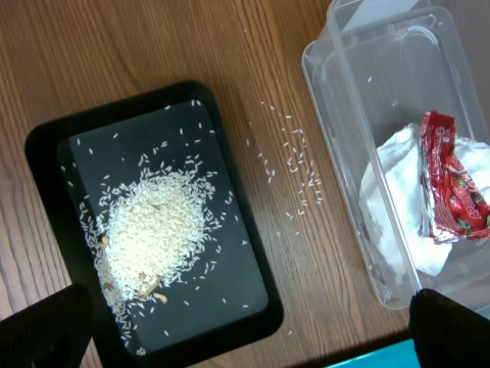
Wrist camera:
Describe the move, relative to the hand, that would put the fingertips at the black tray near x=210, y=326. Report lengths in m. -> 0.049 m left / 0.231 m down / 0.191 m forward
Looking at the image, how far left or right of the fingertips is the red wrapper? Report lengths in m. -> 0.206 m right
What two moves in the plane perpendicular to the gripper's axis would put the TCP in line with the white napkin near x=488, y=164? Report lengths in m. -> 0.245 m right / 0.059 m down
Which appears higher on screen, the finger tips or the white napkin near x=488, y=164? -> the white napkin near x=488, y=164
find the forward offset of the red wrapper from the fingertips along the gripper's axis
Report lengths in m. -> 0.215 m
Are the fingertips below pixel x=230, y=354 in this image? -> no
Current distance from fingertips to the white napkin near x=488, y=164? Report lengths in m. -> 0.354 m
